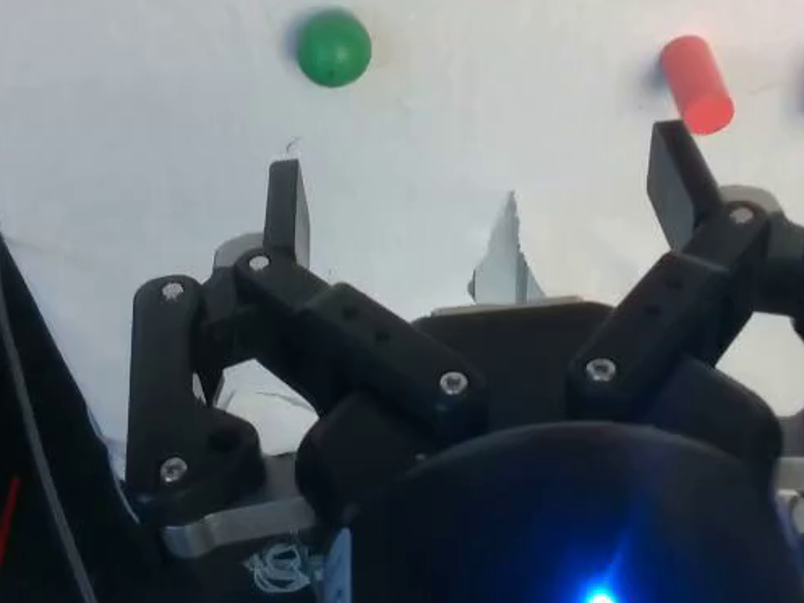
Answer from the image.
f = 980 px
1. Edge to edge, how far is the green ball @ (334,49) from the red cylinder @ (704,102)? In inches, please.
7
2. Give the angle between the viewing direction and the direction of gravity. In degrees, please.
48
